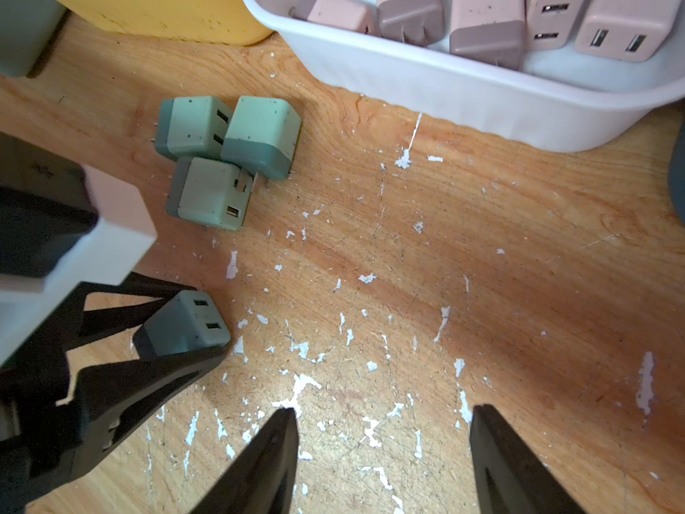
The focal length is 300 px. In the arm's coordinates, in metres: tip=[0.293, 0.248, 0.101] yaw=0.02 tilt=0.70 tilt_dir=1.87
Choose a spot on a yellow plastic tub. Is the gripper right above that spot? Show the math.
Yellow plastic tub: at (183, 12)
Spot straight below the gripper: (419, 374)
Error right in the image ≈ -0.159 m
Error up in the image ≈ 0.228 m
Image right, in the arm's axes = (cos(yaw), sin(yaw)) = (cos(0.02), sin(0.02)) = (1.000, 0.020)
Image up, in the arm's axes = (-sin(yaw), cos(yaw)) = (-0.020, 1.000)
Move = error right × image right + error up × image up = -0.159 × (1.000, 0.020) + 0.228 × (-0.020, 1.000) = (-0.164, 0.225) m
New position = tip + move = (0.293, 0.248) + (-0.164, 0.225) = (0.129, 0.473) m
Distance to move = √((-0.164)² + 0.225²) = 0.278 m
Lined up (within 0.02 m)? 0.278 ≥ 0.02, so no
